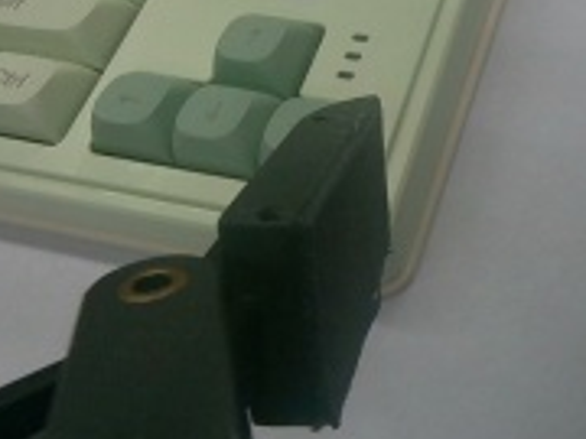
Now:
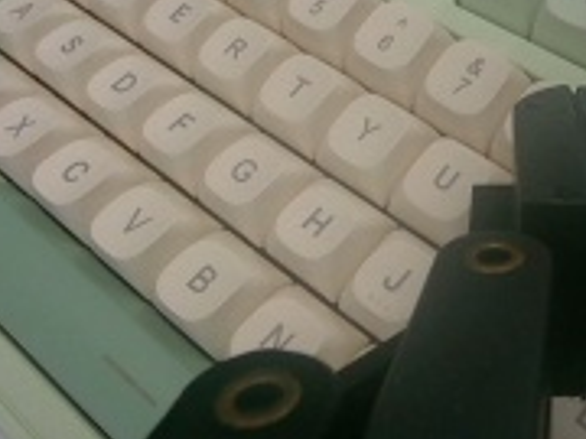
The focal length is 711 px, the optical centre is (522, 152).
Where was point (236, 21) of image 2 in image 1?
out of view
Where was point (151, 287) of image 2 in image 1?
out of view
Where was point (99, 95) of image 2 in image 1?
out of view
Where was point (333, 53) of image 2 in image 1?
out of view
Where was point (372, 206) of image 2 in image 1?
out of view
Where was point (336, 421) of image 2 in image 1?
on the gripper
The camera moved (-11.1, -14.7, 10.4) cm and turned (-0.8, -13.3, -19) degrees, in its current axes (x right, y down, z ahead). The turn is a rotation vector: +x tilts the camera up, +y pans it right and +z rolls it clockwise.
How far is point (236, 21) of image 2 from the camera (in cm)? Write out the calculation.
In image 1: out of view, so can't triangulate
Estimated depth ≈ 14.9 cm
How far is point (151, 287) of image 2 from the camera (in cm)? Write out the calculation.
In image 1: out of view, so can't triangulate
Estimated depth ≈ 12.1 cm
